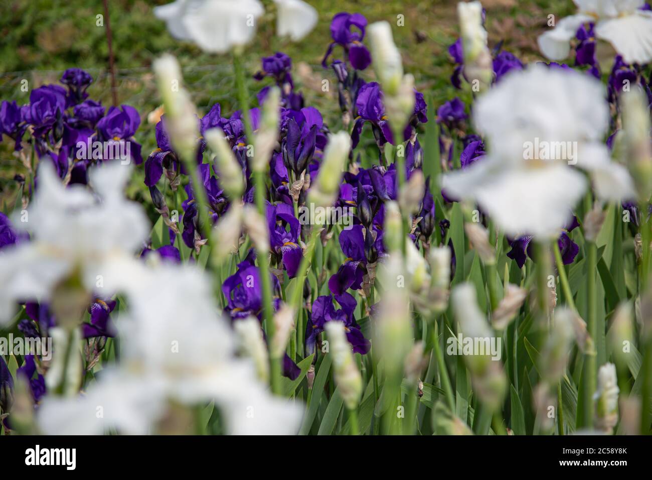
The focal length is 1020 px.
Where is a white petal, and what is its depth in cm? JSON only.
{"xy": [606, 173], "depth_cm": 62.8}
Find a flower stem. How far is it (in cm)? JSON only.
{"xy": [262, 213], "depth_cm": 73.5}
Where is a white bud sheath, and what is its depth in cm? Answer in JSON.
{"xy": [176, 106], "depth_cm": 65.7}
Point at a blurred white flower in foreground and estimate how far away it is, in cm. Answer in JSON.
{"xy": [171, 366], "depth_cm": 57.7}
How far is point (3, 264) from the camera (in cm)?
60.0
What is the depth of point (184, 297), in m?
0.570
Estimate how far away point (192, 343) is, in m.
0.573
